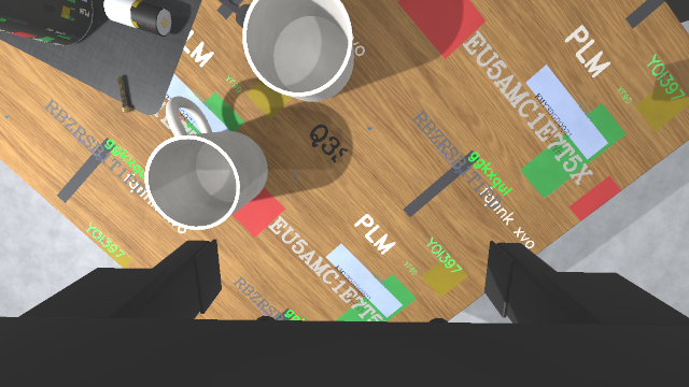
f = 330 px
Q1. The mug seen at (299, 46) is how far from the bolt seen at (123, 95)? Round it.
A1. approximately 8 inches

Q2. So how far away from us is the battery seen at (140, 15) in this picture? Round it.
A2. approximately 12 inches

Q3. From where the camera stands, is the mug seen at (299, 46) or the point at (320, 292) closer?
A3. the mug seen at (299, 46)

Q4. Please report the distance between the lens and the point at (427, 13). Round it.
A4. approximately 13 inches

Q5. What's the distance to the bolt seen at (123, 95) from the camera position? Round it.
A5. approximately 14 inches

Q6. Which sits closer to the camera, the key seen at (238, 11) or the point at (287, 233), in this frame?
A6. the key seen at (238, 11)

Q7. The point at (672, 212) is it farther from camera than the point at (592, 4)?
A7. yep

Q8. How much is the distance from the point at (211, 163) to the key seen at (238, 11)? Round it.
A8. approximately 6 inches

